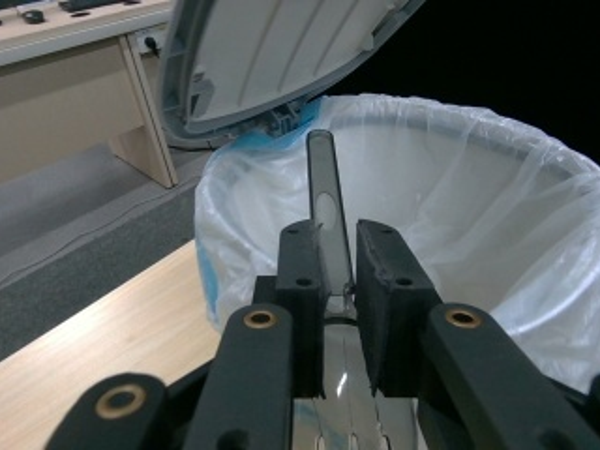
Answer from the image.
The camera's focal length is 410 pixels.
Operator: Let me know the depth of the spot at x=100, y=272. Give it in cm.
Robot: That's 144.8 centimetres.
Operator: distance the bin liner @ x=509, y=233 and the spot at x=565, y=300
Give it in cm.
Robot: Around 12.2 centimetres, point to point.
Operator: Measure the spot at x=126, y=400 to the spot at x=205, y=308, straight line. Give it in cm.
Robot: My estimate is 43.0 centimetres.
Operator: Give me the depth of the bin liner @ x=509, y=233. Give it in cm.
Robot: Roughly 26.5 centimetres from the viewpoint.
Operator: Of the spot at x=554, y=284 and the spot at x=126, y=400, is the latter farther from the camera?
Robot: No.
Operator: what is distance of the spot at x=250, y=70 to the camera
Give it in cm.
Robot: Approximately 22.6 centimetres.
